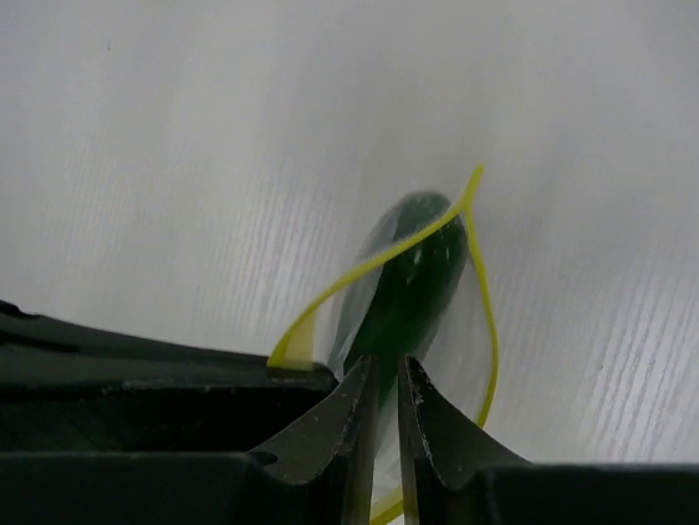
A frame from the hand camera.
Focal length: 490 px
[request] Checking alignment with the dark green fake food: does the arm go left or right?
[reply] right
